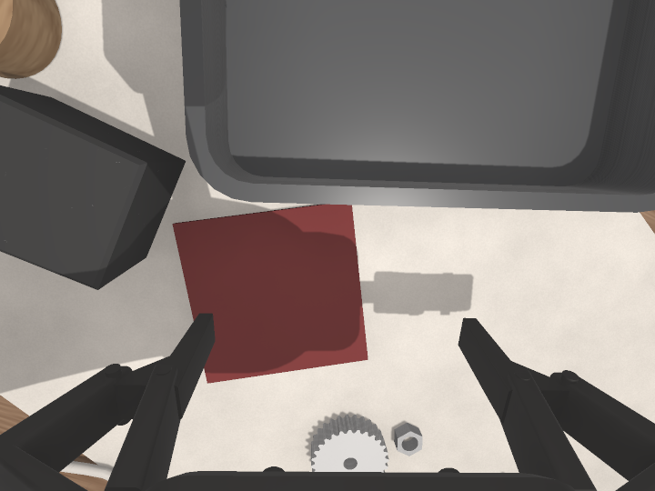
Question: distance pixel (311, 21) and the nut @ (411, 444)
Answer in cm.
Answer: The segment joining pixel (311, 21) and the nut @ (411, 444) has a length of 20.2 cm.

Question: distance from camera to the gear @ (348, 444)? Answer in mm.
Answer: From where the picture was taken, the gear @ (348, 444) is about 185 mm away.

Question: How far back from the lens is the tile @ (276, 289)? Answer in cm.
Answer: The tile @ (276, 289) sits 17.3 cm from the camera.

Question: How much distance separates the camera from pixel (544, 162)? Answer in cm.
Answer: Relative to the camera, pixel (544, 162) sits at a depth of 16.8 cm.

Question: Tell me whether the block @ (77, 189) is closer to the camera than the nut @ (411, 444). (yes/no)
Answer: Yes.

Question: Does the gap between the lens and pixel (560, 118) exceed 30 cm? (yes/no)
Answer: No.

